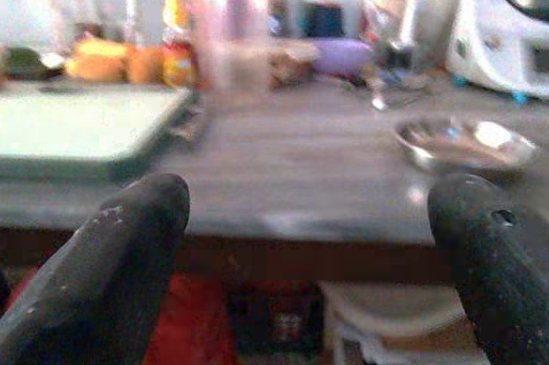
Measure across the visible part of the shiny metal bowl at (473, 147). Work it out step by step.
Actual span ≈ 13.3 cm
Endpoints: (399, 142), (536, 152)
Span in pixels = sqrt((536 - 399)^2 + (152 - 142)^2) = 137 px
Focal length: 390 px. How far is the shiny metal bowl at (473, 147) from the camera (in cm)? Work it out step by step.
Distance = focal length * actual span / span in pixels = 390 * 13.3 / 137 = 37.9 cm
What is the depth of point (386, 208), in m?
0.313
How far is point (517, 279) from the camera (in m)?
0.064
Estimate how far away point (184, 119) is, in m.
0.456
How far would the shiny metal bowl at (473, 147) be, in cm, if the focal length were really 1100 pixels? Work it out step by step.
Distance = focal length * actual span / span in pixels = 1100 * 13.3 / 137 = 106.8 cm
